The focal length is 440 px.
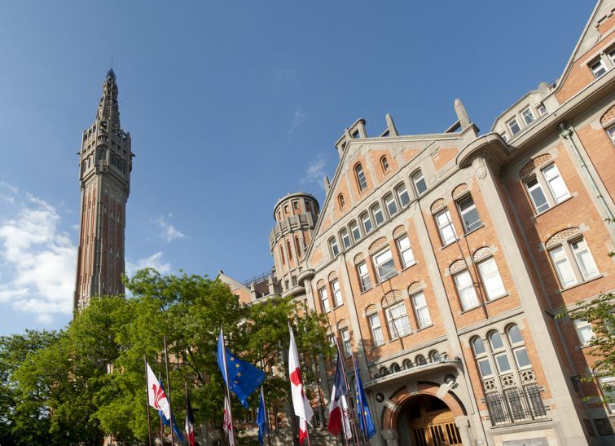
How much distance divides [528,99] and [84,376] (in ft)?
120

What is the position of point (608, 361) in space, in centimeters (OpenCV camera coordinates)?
(944, 435, 1388)

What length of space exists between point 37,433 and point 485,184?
1400 inches

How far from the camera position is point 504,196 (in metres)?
22.3

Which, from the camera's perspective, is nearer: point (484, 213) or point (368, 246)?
point (484, 213)

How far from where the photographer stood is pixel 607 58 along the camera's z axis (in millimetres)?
20391

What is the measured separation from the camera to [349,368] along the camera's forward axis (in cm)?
2816

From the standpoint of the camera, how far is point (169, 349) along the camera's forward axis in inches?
965

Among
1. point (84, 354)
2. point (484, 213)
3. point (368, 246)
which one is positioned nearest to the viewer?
point (484, 213)

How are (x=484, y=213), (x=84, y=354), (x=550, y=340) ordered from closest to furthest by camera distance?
(x=550, y=340) < (x=484, y=213) < (x=84, y=354)

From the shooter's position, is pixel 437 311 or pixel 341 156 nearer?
pixel 437 311

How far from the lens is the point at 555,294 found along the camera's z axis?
784 inches

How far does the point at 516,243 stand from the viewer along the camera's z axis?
20.4 meters

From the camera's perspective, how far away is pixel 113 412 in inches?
993

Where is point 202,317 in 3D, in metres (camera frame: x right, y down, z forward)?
(-5.76, 5.18, 24.20)

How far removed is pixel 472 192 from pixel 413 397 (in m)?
11.5

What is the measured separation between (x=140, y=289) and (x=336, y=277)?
42.2 feet

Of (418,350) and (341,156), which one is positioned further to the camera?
(341,156)

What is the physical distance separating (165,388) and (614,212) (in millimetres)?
22819

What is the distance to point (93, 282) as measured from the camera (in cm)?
7281

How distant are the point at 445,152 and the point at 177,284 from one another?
1758cm

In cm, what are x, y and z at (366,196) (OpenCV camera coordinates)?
(402, -182, 2984)

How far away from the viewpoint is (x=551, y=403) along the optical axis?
707 inches
